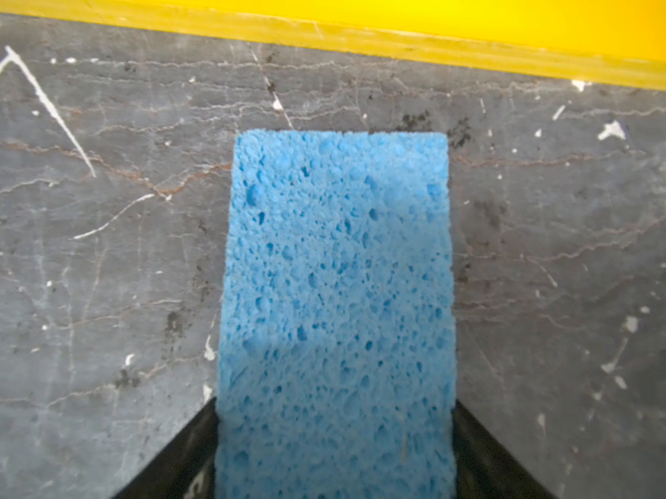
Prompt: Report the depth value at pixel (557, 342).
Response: 0.101 meters

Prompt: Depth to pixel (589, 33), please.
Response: 0.109 meters

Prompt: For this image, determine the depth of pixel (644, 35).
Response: 0.109 meters

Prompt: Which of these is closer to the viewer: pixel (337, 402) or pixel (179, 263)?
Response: pixel (337, 402)

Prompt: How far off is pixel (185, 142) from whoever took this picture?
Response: 0.113 meters

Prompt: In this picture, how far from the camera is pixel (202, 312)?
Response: 0.103 meters

